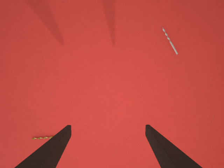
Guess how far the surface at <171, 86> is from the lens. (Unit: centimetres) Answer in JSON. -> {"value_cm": 25.8}
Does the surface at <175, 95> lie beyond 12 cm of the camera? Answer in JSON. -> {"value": true}
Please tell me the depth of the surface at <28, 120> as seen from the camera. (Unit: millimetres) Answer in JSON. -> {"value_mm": 254}
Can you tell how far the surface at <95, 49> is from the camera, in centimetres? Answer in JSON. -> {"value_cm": 24.1}
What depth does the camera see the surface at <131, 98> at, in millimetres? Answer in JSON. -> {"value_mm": 258}
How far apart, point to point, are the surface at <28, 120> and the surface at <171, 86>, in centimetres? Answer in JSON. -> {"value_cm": 28.3}
